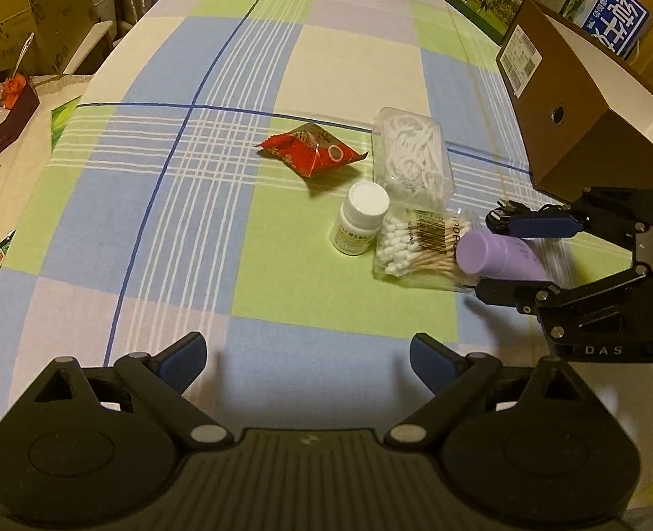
[request] Give the depth of the brown box at 565,115 relative to the camera.
[reply] 23.5 cm.
[request] Need depth of the checked tablecloth at 237,102 from the camera.
[reply] 26.5 cm.
[request] The surface at 501,379 and the surface at 478,307: which one is nearer to the camera?
[reply] The surface at 501,379.
